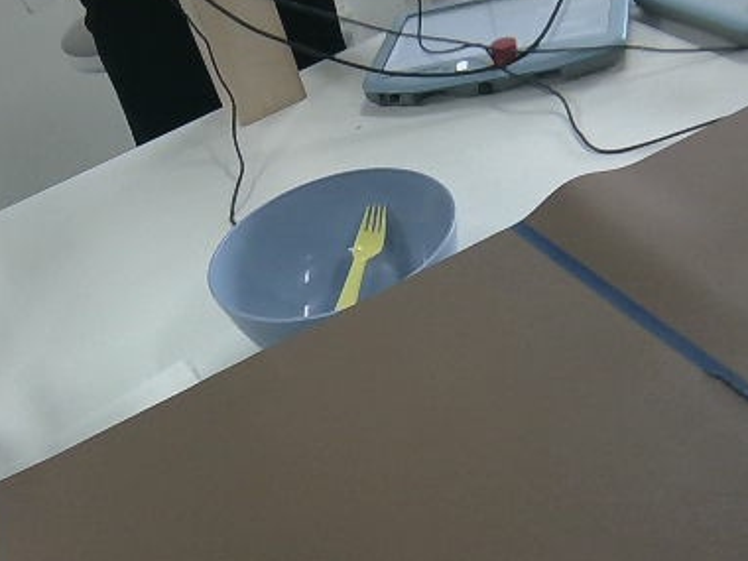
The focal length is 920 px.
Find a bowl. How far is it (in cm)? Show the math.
Location: (278, 268)
Edge pixels: (217, 299), (442, 187)
Apparent size = √((442 − 217)² + (299 − 187)²) = 251 px
Physical size ≈ 17.7 cm
Distance from the camera = focal length × physical size / apparent size = 920 × 17.7 / 251 = 64.9 cm
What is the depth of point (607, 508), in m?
0.423
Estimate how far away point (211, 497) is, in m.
0.500
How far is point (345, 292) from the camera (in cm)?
64.1
